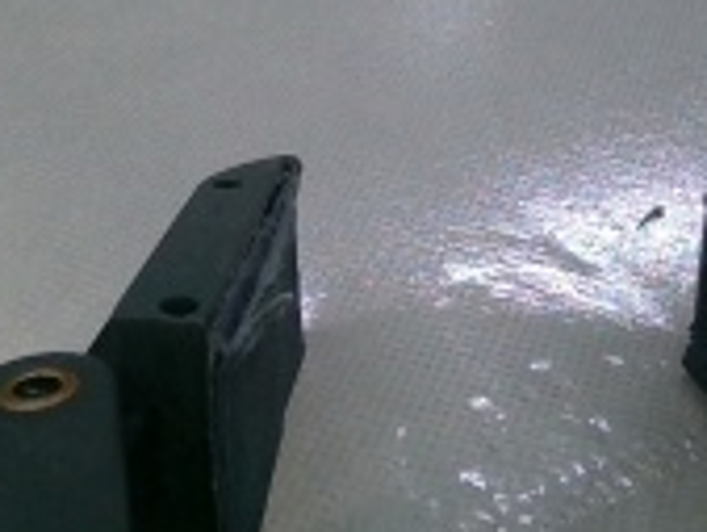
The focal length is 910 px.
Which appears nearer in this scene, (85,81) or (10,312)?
(10,312)

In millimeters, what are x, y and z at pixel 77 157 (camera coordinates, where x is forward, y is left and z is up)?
(164, 48, 20)

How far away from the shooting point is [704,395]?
11.1cm

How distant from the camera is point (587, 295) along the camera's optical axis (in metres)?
0.13

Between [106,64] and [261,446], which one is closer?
[261,446]

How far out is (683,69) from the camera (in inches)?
6.78

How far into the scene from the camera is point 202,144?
16.5cm

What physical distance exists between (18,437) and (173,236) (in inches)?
1.07

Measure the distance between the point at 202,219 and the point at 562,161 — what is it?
0.287 feet

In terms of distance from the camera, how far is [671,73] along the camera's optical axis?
0.564ft

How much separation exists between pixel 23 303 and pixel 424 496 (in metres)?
0.07

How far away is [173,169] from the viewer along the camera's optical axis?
16.1cm

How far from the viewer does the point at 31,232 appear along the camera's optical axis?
0.15 m

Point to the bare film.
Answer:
[587,2]

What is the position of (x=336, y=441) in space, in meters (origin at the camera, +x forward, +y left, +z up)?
(0.106, 0.002, -0.020)

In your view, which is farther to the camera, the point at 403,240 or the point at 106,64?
the point at 106,64

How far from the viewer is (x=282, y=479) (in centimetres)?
10.2
